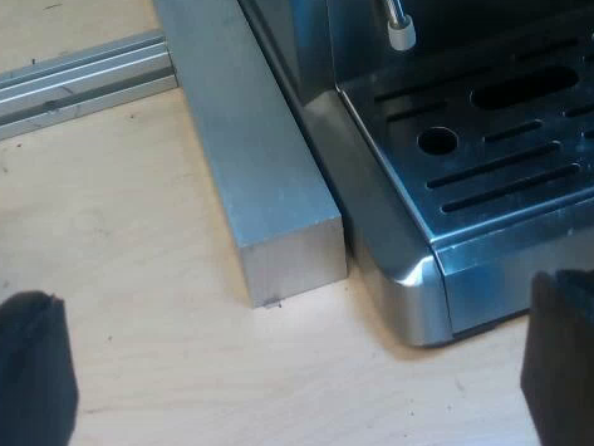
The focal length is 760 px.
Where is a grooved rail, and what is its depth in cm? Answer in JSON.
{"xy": [13, 97], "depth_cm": 48.6}
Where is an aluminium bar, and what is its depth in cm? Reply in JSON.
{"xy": [226, 84], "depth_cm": 43.8}
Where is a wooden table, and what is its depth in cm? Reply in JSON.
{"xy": [88, 223], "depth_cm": 43.4}
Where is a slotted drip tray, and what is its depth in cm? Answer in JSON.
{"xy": [540, 122], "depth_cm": 36.1}
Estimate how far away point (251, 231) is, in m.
0.358
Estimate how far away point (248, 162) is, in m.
0.391
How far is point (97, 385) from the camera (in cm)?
36.1
